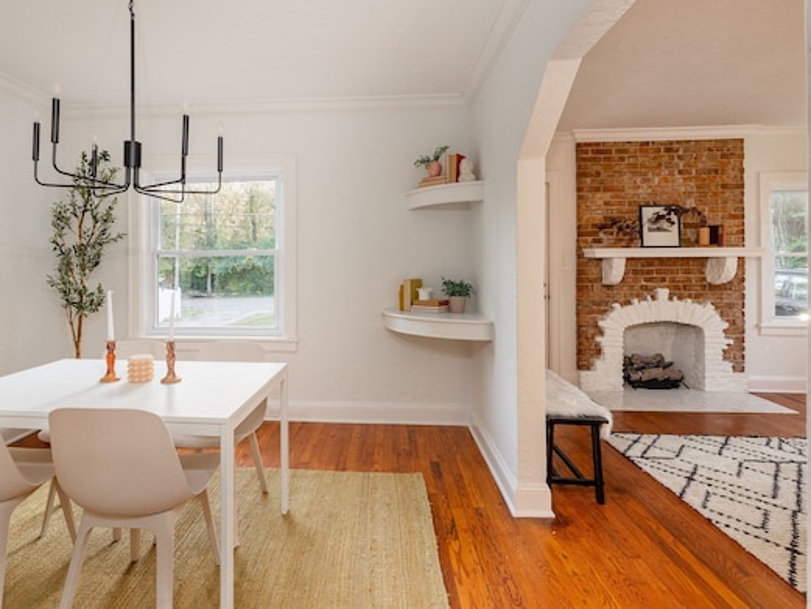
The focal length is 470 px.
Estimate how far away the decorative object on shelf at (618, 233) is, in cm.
441.8
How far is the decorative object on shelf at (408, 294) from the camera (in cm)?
349.4
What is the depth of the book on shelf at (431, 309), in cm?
332.0
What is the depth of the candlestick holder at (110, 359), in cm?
205.7
